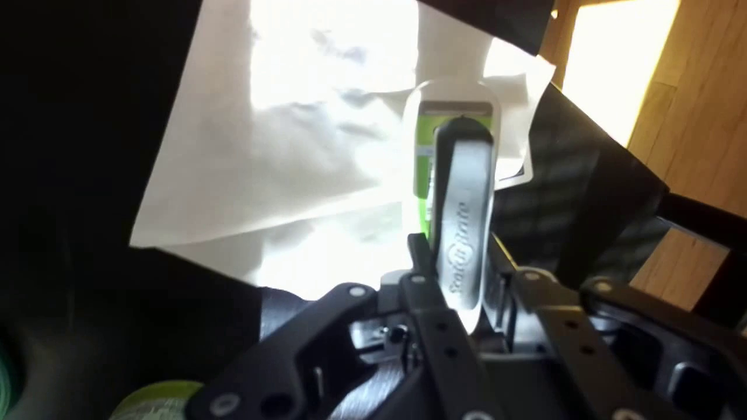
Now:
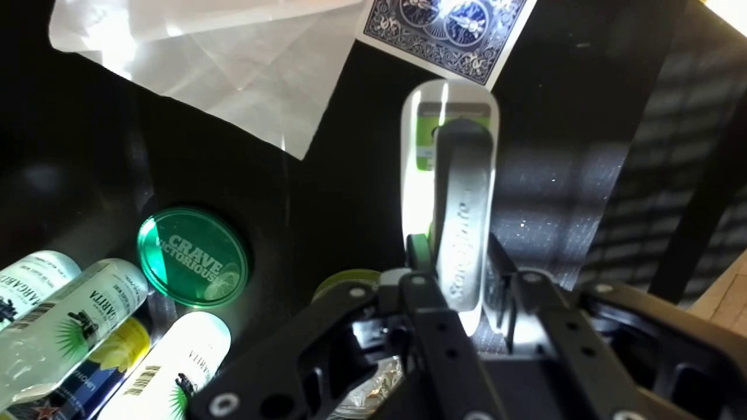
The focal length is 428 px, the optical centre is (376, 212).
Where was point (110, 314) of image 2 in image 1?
out of view
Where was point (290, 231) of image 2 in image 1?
[79, 333]
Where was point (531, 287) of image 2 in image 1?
on the gripper
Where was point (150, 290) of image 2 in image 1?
out of view
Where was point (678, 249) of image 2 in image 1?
hidden
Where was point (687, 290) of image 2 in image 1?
hidden
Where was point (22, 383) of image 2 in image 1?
out of view
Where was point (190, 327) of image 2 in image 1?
out of view
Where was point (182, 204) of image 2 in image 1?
out of view
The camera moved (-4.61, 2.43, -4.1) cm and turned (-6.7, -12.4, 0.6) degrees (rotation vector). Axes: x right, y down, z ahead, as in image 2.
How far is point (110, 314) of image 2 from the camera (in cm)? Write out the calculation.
In image 1: out of view, so can't triangulate
Depth: about 30.4 cm
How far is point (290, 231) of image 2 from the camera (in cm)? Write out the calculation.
In image 1: (79, 333)
Lens distortion: small
With the camera's turn undone = (79, 333) rotated by (6.7, 12.4, -0.6) degrees = (206, 272)
Parallax in x = 206 - 290 = -84 px
Pixels from centre = 206 - 376 = -170 px
Depth = (focal length * move right - pixels from centre * move ahead) / parallax = (428 * (-4.61) - (-170) * (-4.1)) / (-84) = (-1973.08 - 697) / (-84) = -2670.08 / (-84) = 31.8 cm
